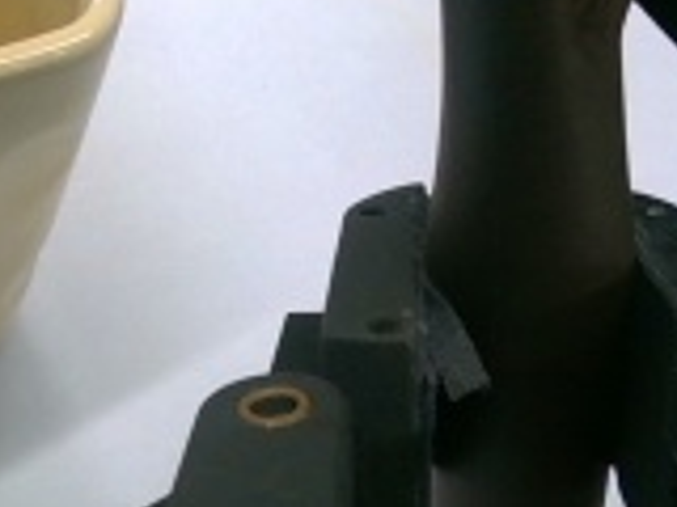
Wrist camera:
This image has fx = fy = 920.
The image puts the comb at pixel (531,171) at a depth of 8.2 centimeters.
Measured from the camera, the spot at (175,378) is 23.4 centimeters away.
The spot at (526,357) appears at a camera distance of 8.7 centimeters.
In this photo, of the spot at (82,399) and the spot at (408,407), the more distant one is the spot at (82,399).
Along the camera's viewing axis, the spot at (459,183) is 8.6 centimeters out.
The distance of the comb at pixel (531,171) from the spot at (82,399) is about 16.5 centimeters.
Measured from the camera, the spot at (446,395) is 8.8 centimeters away.
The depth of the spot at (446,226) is 8.8 centimeters.
